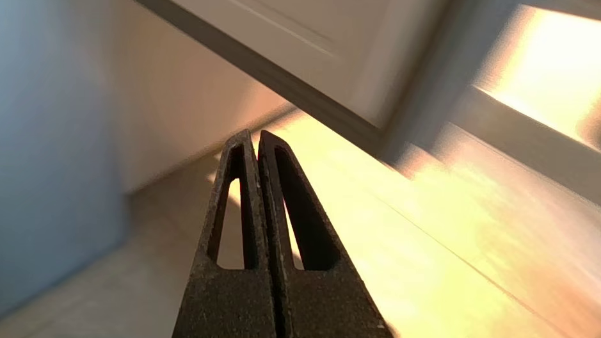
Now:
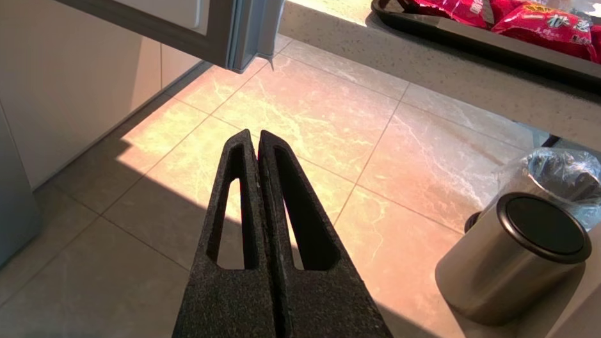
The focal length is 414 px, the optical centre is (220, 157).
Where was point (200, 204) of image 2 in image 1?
hidden
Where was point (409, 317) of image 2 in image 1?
out of view
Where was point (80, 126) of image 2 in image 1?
[185, 140]
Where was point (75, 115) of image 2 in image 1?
[183, 129]
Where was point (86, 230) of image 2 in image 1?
[169, 244]
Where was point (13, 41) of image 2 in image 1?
[141, 52]
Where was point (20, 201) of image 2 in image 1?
[116, 207]
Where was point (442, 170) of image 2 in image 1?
[581, 267]
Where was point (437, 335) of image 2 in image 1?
out of view
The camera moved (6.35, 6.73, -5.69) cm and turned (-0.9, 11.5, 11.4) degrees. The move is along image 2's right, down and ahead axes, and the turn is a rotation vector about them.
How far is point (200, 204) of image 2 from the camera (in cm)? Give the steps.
Same point in image 1: hidden, so can't triangulate
Estimated depth ≈ 128.7 cm
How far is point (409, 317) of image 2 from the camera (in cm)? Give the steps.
Same point in image 1: out of view, so can't triangulate
Estimated depth ≈ 109.3 cm
